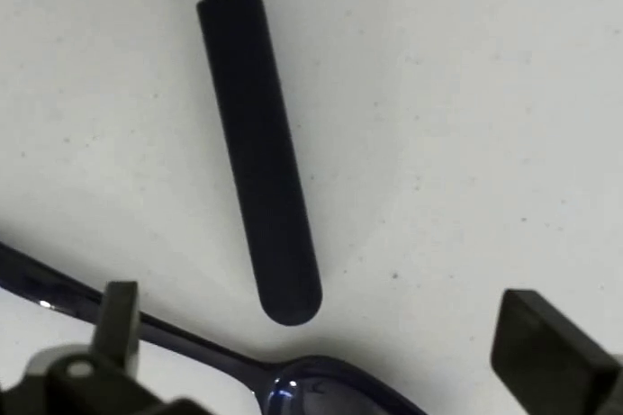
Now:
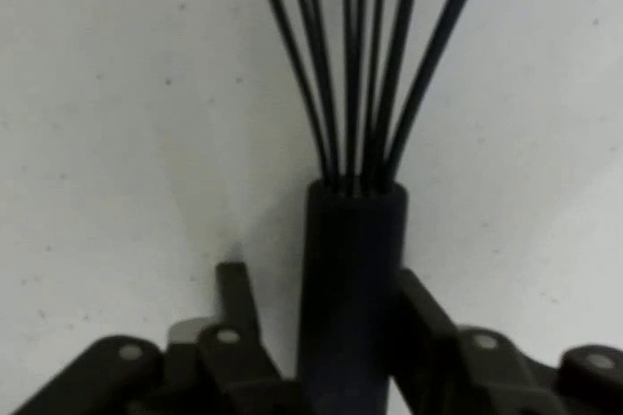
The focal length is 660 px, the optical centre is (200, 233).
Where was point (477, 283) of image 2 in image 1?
[350, 55]
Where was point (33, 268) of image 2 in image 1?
[51, 107]
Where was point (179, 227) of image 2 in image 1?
[134, 57]
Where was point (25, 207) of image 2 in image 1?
[37, 64]
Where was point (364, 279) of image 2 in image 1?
[239, 54]
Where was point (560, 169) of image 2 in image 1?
out of view
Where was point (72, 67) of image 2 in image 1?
out of view
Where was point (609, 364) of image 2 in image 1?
on the gripper
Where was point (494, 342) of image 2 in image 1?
on the gripper
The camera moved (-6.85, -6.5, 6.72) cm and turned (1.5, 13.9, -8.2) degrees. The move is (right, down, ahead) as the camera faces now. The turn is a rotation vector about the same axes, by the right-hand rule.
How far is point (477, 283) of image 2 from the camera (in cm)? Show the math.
Same point in image 1: (350, 55)
Lens distortion: small
Corrected for the turn = (350, 55) rotated by (-1.5, -13.9, 8.2) degrees = (209, 89)
Shift in x = 209 - 477 = -268 px
Pixels from centre = 209 - 200 = 9 px
Depth = (focal length * move right - pixels from centre * move ahead) / shift = (660 * (-6.85) - 9 * 6.72) / (-268) = (-4521 - 60.48) / (-268) = -4581.48 / (-268) = 17.1 cm
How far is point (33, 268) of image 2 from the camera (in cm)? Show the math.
Same point in image 1: (51, 107)
Lens distortion: small
Corrected for the turn = (51, 107) rotated by (-1.5, -13.9, 8.2) degrees = (-108, 81)
Shift in y = 81 - 268 = -187 px
Pixels from centre = 81 - 233 = -152 px
Depth = (focal length * move down - pixels from centre * move ahead) / shift = (660 * (-6.5) - (-152) * 6.72) / (-187) = (-4290 - (-1021.44)) / (-187) = -3268.56 / (-187) = 17.5 cm
